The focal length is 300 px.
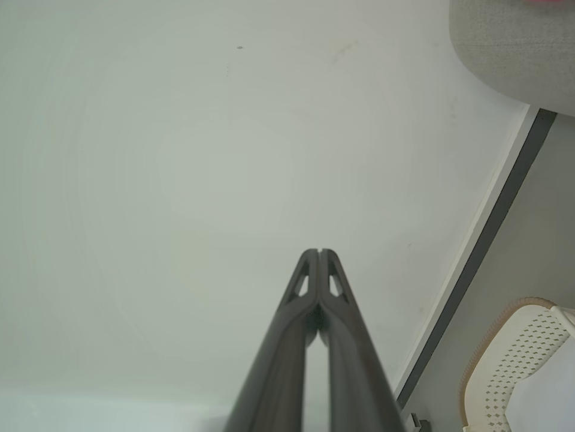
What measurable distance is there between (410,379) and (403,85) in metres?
0.87

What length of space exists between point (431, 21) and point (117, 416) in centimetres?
139.0

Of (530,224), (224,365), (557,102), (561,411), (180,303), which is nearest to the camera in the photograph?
(557,102)

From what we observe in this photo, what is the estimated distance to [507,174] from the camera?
1.815 feet

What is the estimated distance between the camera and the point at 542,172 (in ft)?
1.71

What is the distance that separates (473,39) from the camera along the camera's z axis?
0.953ft

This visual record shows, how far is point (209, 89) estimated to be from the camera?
0.52 meters

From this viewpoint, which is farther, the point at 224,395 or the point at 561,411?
the point at 224,395

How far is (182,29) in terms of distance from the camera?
1.591 feet

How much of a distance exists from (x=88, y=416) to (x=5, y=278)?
603mm

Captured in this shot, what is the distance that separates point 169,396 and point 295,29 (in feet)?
3.48

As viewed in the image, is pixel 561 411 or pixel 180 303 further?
pixel 180 303

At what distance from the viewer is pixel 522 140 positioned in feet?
1.71

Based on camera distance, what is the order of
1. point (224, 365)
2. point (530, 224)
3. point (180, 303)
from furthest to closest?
1. point (224, 365)
2. point (180, 303)
3. point (530, 224)

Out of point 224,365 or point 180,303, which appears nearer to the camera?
point 180,303

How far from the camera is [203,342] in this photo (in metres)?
0.81

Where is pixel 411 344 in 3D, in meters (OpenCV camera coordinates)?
(0.368, 0.383, 0.809)

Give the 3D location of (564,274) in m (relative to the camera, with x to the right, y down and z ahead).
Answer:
(0.487, 0.101, 0.444)

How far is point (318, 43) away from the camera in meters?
0.48

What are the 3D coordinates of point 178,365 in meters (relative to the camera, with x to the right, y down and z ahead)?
(-0.320, 0.439, 0.863)

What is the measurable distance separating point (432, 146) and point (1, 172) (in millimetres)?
824

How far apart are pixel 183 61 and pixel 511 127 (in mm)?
602

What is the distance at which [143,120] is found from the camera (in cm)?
55.1
